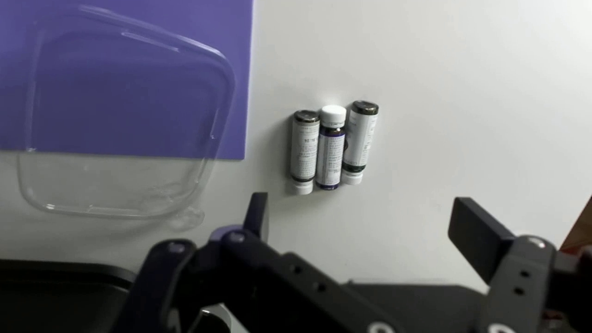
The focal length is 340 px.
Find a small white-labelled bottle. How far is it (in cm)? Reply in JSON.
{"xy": [305, 124], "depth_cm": 29.0}
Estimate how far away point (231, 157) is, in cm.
32.1
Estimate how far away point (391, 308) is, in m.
0.086
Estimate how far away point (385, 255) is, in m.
0.408
